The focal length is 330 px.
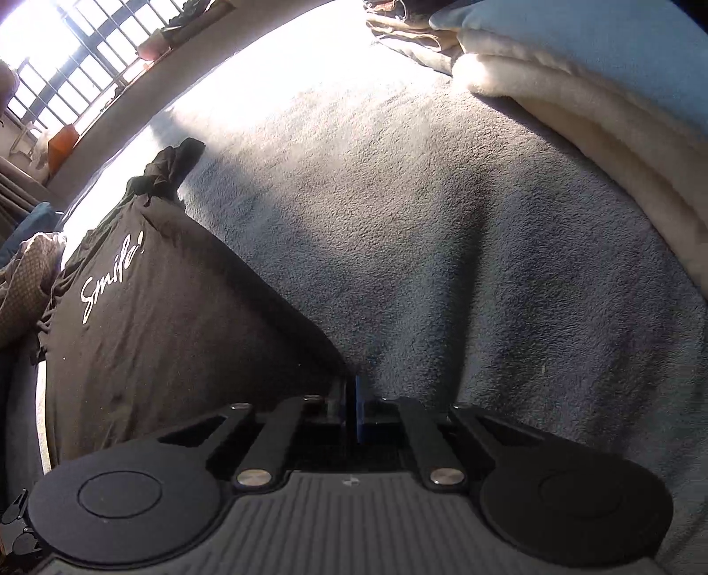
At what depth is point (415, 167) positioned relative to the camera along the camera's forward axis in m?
0.218

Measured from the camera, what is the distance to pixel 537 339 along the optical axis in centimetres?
14.1

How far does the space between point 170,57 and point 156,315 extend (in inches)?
63.16

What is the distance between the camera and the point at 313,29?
53.6 cm

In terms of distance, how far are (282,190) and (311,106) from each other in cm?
13.8

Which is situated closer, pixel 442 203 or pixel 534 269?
pixel 534 269

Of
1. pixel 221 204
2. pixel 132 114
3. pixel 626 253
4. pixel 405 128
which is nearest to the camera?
pixel 626 253

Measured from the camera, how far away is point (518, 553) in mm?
35

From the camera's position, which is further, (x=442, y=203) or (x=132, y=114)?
(x=132, y=114)

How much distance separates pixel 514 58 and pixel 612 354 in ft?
0.624

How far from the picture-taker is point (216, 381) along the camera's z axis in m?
0.207

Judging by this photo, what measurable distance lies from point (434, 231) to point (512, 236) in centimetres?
4.7

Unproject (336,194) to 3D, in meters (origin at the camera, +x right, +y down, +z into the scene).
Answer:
(-0.011, -0.081, 0.238)

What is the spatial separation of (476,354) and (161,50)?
2134 mm

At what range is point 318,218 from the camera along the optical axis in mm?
234

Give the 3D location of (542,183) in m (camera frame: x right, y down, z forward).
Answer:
(0.119, -0.075, 0.172)

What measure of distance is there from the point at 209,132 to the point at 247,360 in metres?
0.402

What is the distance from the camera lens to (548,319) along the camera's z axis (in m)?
0.142

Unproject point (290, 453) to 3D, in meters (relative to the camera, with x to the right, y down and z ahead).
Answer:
(-0.014, 0.034, 0.069)

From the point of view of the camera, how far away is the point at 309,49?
457 mm

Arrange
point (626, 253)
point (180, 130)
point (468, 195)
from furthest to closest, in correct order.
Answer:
point (180, 130) → point (468, 195) → point (626, 253)

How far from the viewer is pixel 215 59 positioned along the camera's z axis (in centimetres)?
118.1
